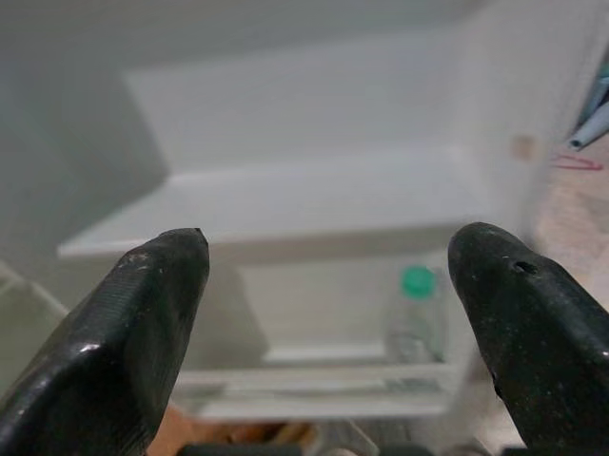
The breadth of the green screw cap located at <417, 279> is about 3 cm.
Depth-wise, of the green screw cap located at <417, 279> and the bottle located at <415, 332>, the nearer is the green screw cap.
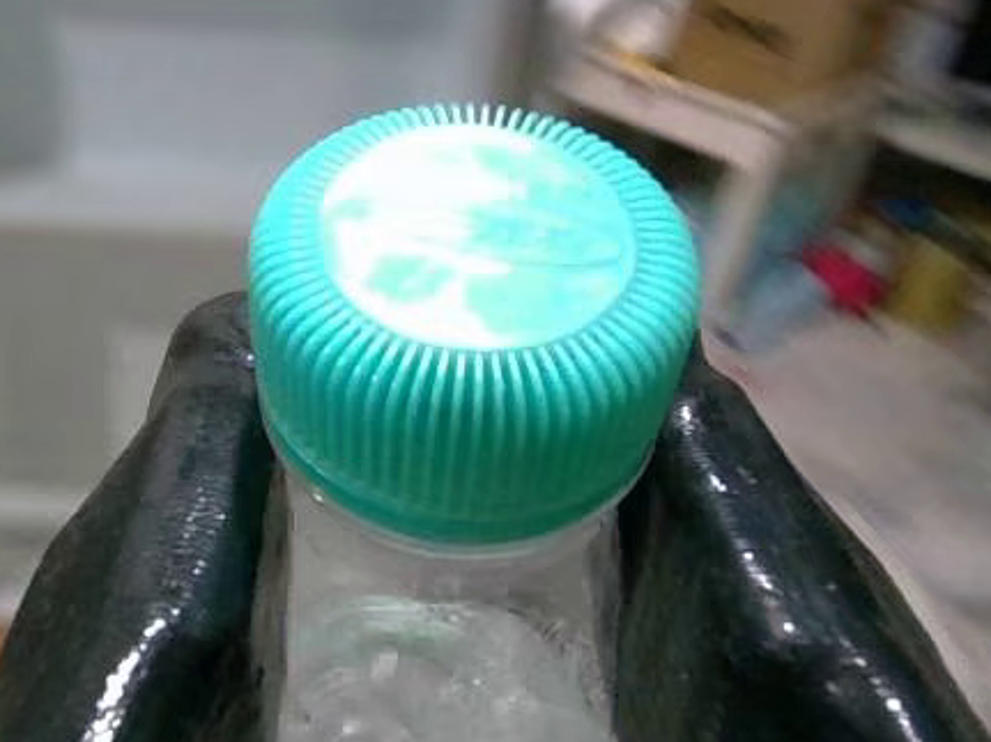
The breadth of the green ribbed cap located at <477, 274> is about 3 cm.
